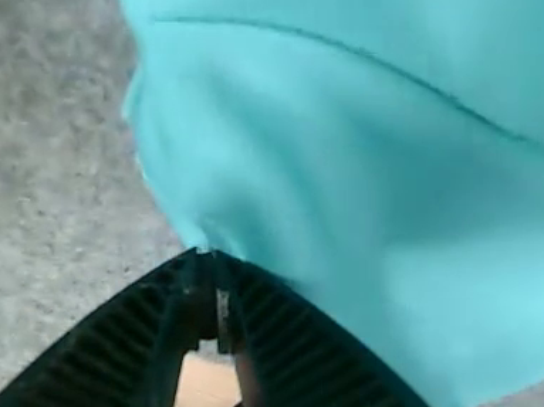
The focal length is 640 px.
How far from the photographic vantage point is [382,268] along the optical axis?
0.13 metres

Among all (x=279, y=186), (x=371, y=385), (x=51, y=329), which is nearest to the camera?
(x=371, y=385)

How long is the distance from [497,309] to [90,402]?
3.60 inches

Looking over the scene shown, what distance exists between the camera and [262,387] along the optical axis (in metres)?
0.10

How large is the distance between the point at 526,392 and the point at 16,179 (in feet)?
0.44

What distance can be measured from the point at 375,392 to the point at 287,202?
0.04 metres

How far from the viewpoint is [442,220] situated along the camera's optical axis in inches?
4.96

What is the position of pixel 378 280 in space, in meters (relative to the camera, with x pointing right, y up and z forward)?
(0.022, -0.016, 0.136)

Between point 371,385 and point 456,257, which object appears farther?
point 456,257

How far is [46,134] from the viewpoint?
11.7cm

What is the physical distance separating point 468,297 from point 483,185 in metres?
0.03

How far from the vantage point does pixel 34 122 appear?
115 mm

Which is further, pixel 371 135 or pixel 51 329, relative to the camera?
pixel 51 329

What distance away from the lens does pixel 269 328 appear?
4.23 inches

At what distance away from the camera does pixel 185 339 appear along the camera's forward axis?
0.11m

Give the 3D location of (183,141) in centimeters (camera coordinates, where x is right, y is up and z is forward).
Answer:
(-1.6, 1.1, 11.3)

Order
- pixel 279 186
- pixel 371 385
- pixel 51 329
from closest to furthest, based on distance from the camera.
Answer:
pixel 371 385, pixel 279 186, pixel 51 329

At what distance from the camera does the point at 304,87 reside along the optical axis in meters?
0.10

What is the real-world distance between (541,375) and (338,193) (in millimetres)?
80

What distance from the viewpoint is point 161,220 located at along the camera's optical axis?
5.17 inches

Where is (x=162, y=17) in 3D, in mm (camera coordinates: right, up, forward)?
(-17, 29, 99)

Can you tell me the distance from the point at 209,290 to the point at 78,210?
0.03 m

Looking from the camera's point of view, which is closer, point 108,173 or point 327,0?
point 327,0
